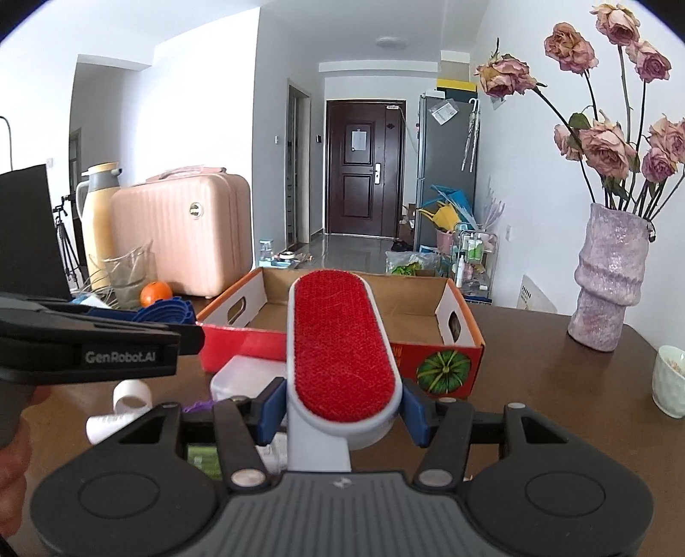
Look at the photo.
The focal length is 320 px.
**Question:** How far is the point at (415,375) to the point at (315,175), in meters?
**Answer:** Straight-line distance, the point at (415,375) to the point at (315,175): 4.259 meters.

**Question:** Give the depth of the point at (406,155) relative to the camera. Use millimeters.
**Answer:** From where the picture was taken, the point at (406,155) is about 4125 millimeters away.

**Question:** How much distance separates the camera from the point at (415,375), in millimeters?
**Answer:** The depth of the point at (415,375) is 324 millimeters.

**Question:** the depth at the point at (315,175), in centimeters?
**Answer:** The range from the camera to the point at (315,175) is 410.6 centimeters.

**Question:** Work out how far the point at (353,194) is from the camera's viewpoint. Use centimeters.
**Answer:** Seen from the camera, the point at (353,194) lies at a depth of 453.2 centimeters.

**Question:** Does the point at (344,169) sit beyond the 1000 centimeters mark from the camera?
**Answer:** No.

